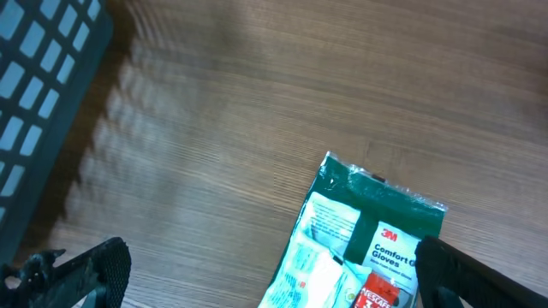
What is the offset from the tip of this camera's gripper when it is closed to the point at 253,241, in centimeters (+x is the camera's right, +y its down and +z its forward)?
(-2.1, 5.3, 18.3)

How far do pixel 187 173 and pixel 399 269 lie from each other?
0.753ft

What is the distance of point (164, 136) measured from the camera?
300 millimetres

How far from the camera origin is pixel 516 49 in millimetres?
345

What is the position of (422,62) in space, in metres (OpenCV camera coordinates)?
(0.179, -0.113, 0.335)

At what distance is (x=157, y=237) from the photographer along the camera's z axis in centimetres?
27.5

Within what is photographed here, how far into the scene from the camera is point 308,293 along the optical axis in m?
0.255

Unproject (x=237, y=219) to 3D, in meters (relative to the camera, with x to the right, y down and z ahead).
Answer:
(-0.038, 0.065, 0.283)

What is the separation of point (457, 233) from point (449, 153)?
86 mm

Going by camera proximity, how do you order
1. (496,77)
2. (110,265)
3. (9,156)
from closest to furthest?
(110,265), (9,156), (496,77)

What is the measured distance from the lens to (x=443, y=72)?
0.333 meters

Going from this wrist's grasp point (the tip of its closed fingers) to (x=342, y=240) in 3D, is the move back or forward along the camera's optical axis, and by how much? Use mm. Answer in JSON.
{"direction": "forward", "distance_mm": 173}

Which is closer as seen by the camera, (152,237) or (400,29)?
(152,237)

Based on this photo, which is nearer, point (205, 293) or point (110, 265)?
point (110, 265)

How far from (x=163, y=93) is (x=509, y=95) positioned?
406 millimetres

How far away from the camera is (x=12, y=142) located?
221 millimetres

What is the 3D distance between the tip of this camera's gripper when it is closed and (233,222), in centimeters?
19.4

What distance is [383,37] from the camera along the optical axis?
1.121ft

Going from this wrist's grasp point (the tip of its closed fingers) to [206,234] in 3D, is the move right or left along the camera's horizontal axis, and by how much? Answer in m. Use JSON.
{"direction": "left", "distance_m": 0.068}

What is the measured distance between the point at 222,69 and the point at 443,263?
0.297m

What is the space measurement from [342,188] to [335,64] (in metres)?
0.149

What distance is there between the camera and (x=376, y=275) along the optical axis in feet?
0.847

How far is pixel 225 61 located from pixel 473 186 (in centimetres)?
31.1

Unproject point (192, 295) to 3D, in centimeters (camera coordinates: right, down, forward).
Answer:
(-7.9, 13.4, 26.4)

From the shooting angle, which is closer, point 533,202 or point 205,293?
point 205,293

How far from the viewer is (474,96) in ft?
1.071

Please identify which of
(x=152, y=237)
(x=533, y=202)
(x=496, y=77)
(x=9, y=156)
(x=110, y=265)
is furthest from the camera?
(x=496, y=77)
